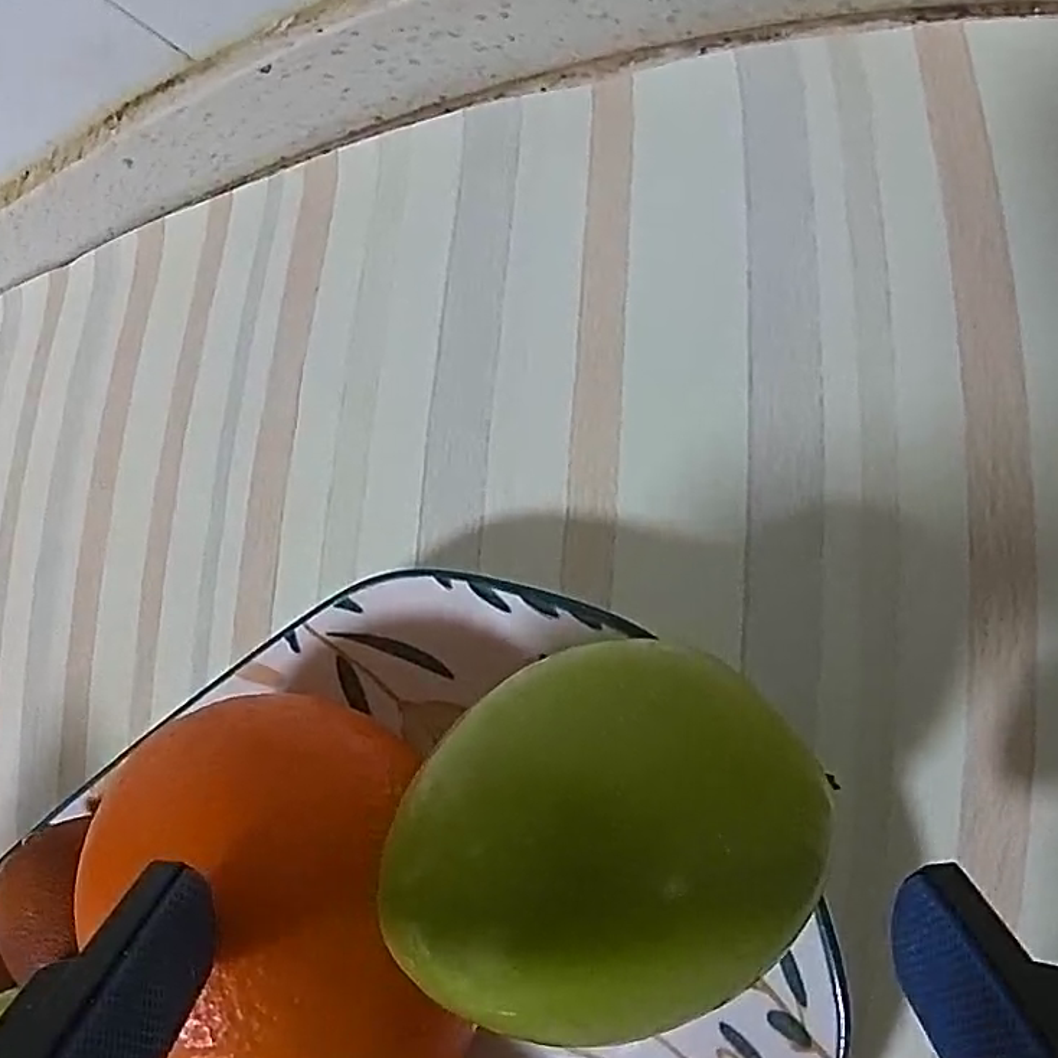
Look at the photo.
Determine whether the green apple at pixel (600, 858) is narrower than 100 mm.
Yes.
